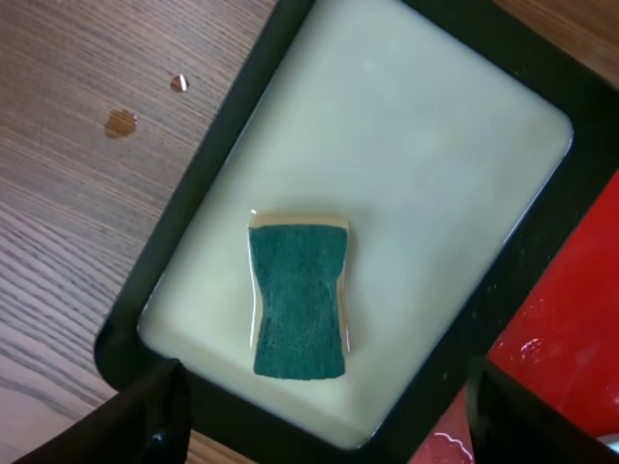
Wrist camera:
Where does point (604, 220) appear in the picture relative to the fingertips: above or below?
In the picture, point (604, 220) is above the fingertips.
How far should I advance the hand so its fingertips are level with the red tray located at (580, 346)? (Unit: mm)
139 mm ahead.
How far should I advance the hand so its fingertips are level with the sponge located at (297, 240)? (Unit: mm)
127 mm ahead.
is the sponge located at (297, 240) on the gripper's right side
no
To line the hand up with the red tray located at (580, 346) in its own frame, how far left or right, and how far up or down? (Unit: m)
Move the gripper 0.16 m to the right and 0.11 m down.
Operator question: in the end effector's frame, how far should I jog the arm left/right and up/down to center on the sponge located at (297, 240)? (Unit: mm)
The in-plane displacement from the gripper axis to the sponge located at (297, 240) amounts to 16 mm to the left and 29 mm down.
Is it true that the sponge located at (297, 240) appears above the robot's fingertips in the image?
Yes.
